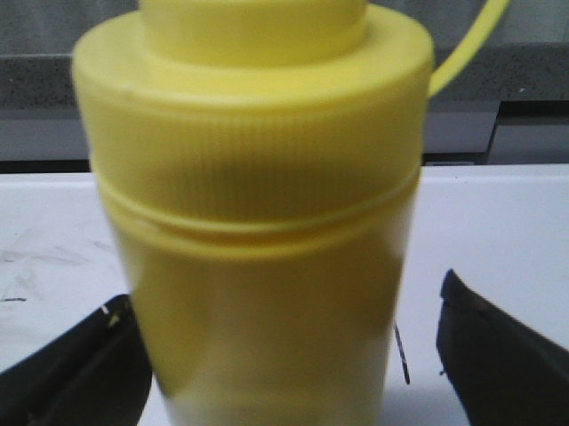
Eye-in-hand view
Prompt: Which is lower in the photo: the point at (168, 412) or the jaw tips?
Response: In the photo, the point at (168, 412) appears lower than the jaw tips.

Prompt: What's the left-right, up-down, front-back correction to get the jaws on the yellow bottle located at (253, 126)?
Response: To get to the yellow bottle: 0.6 centimetres left, 6.0 centimetres up and 4.0 centimetres back.

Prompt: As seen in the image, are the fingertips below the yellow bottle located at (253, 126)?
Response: Yes.

